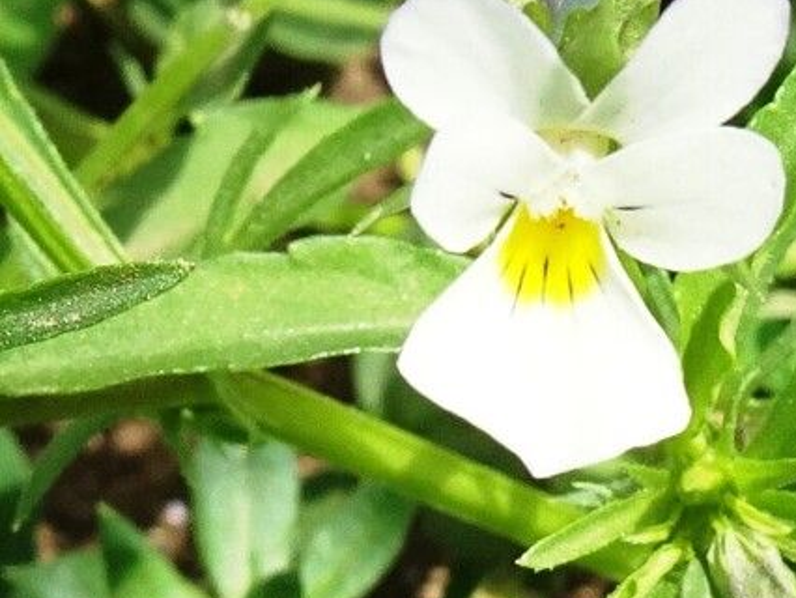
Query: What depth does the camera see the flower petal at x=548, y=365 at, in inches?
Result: 3.6 inches
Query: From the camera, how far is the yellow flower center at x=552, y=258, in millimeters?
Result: 92 millimeters
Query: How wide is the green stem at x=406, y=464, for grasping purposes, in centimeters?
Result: 0.2 centimeters
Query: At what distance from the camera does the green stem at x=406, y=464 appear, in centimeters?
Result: 10.0 centimeters
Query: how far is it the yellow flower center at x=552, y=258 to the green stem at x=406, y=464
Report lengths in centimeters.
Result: 1.1 centimeters
